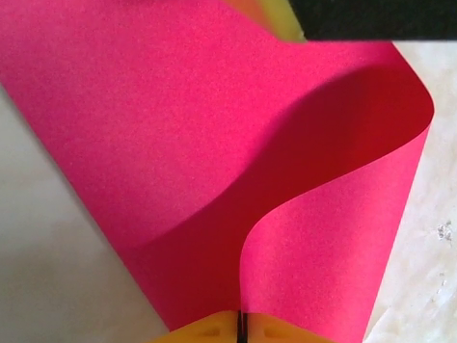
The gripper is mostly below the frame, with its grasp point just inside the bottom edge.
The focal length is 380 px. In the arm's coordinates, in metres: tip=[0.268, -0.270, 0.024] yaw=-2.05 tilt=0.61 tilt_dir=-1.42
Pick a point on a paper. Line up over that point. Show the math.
Paper: pixel (179, 132)
Going straight down, the gripper lands at: (223, 314)
Gap right in the picture ≈ -0.015 m
Gap up in the picture ≈ 0.049 m
Picture right, in the arm's axes = (cos(yaw), sin(yaw)) = (cos(-2.05), sin(-2.05)) = (-0.461, -0.887)
Picture up, in the arm's axes = (-sin(yaw), cos(yaw)) = (0.887, -0.461)
Move = gap right × picture right + gap up × picture up = -0.015 × (-0.461, -0.887) + 0.049 × (0.887, -0.461) = (0.050, -0.009) m
New position = tip + move = (0.268, -0.270) + (0.050, -0.009) = (0.318, -0.279) m
Distance to move = √(0.050² + (-0.009)²) = 0.051 m
Already lined up (within 0.02 m)? 0.051 ≥ 0.02, so no
